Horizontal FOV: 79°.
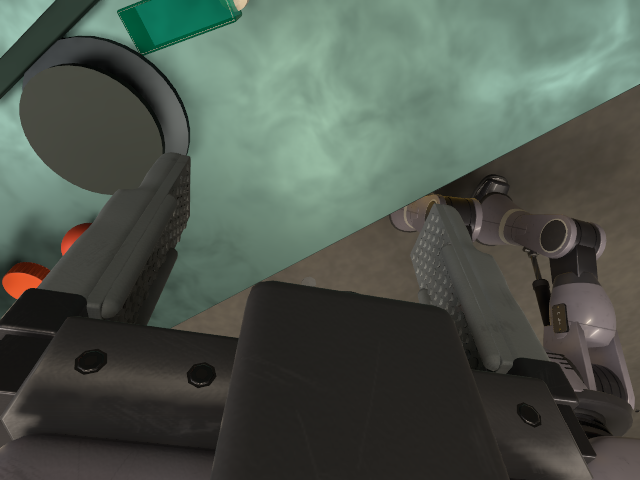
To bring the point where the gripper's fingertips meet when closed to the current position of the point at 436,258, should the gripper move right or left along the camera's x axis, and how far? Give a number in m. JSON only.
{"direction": "right", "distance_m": 0.047}

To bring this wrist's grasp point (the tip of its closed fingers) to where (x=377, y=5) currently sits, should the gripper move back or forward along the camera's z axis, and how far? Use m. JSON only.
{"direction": "forward", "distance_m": 0.165}

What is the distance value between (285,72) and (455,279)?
294 mm

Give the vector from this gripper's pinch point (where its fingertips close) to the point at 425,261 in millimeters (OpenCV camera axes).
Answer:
(46, 21, -4)

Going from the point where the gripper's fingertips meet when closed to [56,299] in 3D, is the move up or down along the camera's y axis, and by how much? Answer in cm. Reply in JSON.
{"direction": "down", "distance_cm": 2.5}

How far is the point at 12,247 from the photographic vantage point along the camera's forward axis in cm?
47.2

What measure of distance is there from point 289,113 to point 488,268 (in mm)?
296

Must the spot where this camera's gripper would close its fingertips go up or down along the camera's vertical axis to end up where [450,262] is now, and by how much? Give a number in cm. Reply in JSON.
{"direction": "down", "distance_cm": 2.0}

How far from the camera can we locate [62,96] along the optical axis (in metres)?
0.326

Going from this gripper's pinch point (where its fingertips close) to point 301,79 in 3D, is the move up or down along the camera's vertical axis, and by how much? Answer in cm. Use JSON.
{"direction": "up", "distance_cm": 13.5}

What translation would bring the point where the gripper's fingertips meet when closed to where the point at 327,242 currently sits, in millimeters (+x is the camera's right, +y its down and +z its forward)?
(13, 16, 315)

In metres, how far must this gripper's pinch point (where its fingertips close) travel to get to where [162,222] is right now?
0.062

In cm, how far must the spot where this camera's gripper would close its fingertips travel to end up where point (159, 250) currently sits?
6.1

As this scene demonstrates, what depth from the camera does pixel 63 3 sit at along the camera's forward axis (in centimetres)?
30.8

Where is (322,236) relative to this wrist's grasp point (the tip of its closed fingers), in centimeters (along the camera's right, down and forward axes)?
(0.7, 0.8, 30.9)

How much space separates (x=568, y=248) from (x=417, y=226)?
1.142 feet

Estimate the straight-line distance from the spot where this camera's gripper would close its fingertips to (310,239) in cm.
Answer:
31.2

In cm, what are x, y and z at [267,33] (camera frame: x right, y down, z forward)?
(-4.5, -17.8, 33.4)

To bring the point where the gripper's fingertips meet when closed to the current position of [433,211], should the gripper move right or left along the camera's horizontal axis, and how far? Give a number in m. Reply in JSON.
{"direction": "right", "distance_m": 0.049}

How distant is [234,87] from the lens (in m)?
0.361
